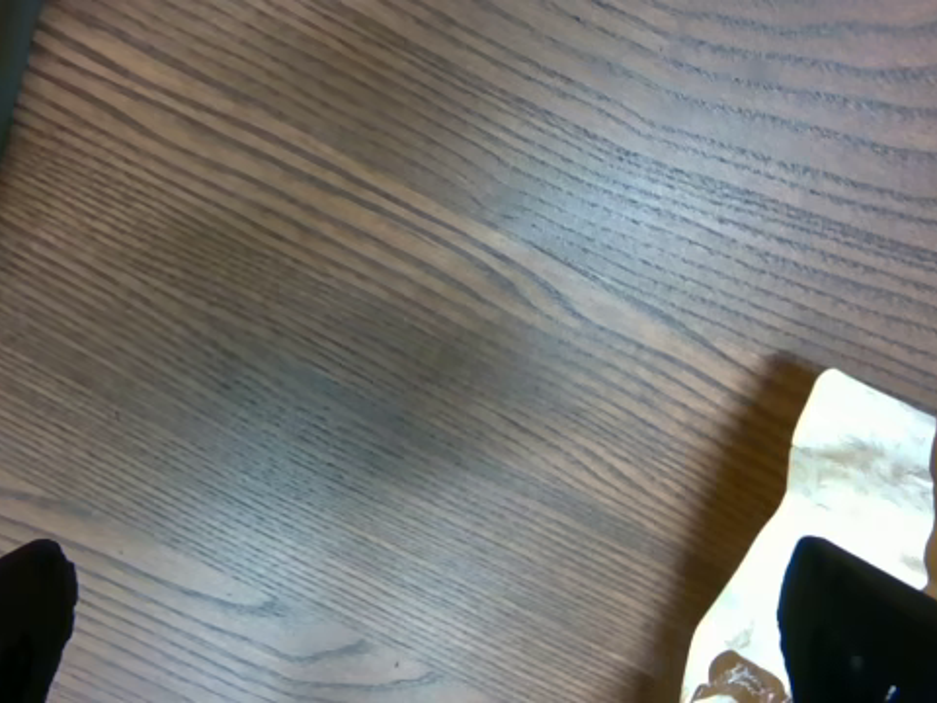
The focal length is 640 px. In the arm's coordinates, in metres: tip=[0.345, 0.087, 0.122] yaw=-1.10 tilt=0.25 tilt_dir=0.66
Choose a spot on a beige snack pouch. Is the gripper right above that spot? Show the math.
Beige snack pouch: at (900, 485)
Spot straight below the gripper: (423, 372)
Offset right in the picture ≈ 0.164 m
Offset up in the picture ≈ -0.034 m
Picture right, in the arm's axes = (cos(yaw), sin(yaw)) = (cos(-1.10), sin(-1.10)) = (0.454, -0.891)
Picture up, in the arm's axes = (-sin(yaw), cos(yaw)) = (0.891, 0.454)
Move = offset right × picture right + offset up × picture up = 0.164 × (0.454, -0.891) + (-0.034) × (0.891, 0.454) = (0.044, -0.162) m
Goal = tip + move = (0.345, 0.087) + (0.044, -0.162) = (0.389, -0.075) m
Distance to move = √(0.044² + (-0.162)²) = 0.168 m
Lined up (within 0.02 m)? 0.168 ≥ 0.02, so no
